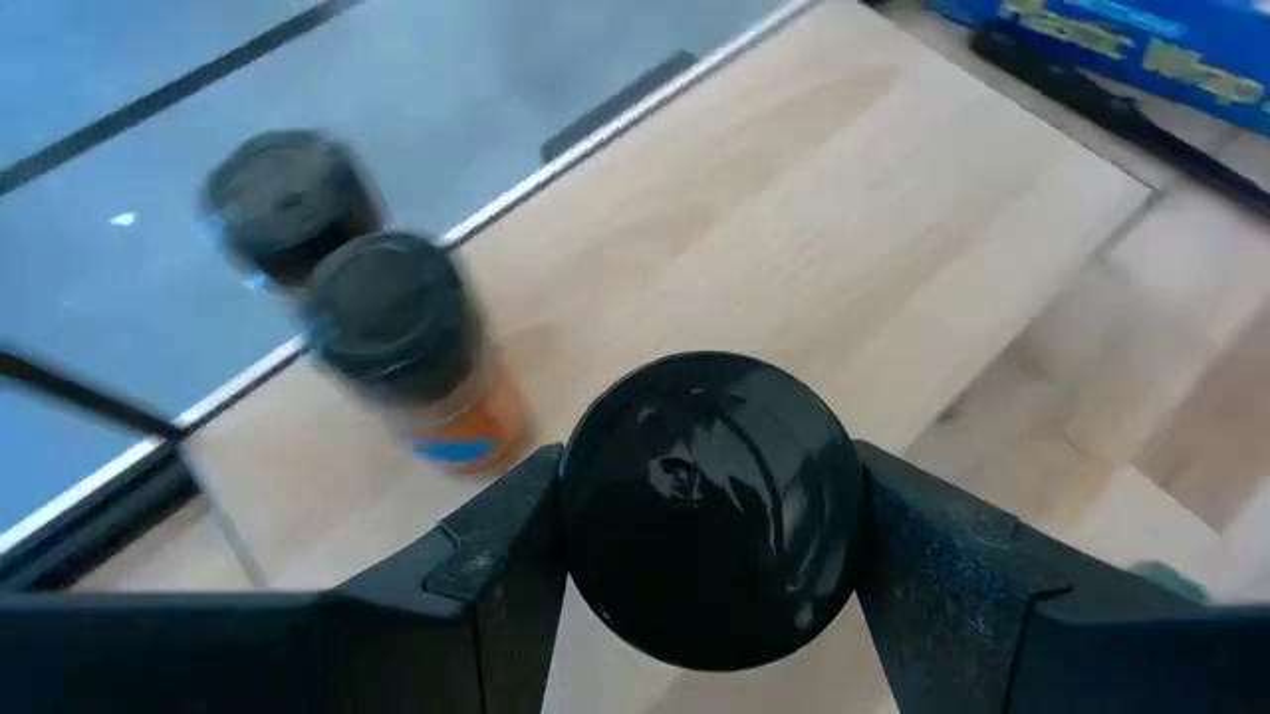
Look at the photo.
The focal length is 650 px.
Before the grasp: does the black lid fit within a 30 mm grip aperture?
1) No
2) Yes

1

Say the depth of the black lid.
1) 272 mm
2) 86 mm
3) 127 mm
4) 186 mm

2

